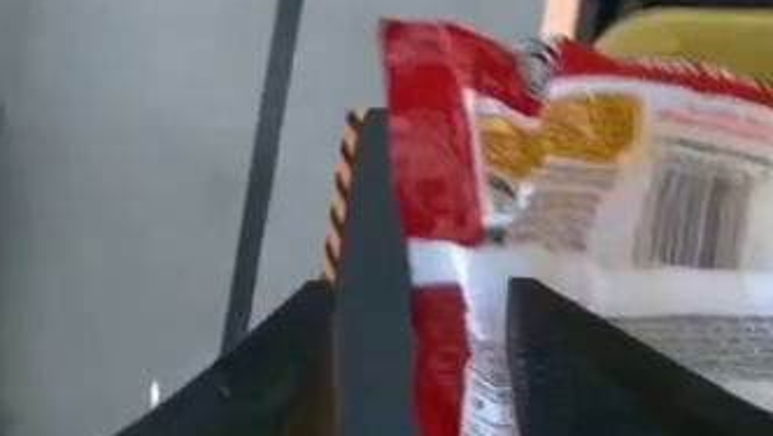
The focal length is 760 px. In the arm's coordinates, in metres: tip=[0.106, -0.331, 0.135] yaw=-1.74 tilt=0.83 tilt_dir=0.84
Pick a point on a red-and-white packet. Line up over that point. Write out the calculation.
Red-and-white packet: at (643, 245)
Spot straight below the gripper: (494, 297)
Offset right in the picture ≈ 0.009 m
Offset up in the picture ≈ 0.008 m
Picture right, in the arm's axes = (cos(yaw), sin(yaw)) = (cos(-1.74), sin(-1.74)) = (-0.168, -0.986)
Picture up, in the arm's axes = (-sin(yaw), cos(yaw)) = (0.986, -0.168)
Move = offset right * picture right + offset up * picture up = 0.009 * (-0.168, -0.986) + 0.008 * (0.986, -0.168) = (0.006, -0.010) m
Target = tip + move = (0.106, -0.331) + (0.006, -0.010) = (0.112, -0.341) m
Distance to move = sqrt(0.006^2 + (-0.010)^2) = 0.012 m
Already lined up (within 0.02 m)? 0.012 < 0.02, so yes
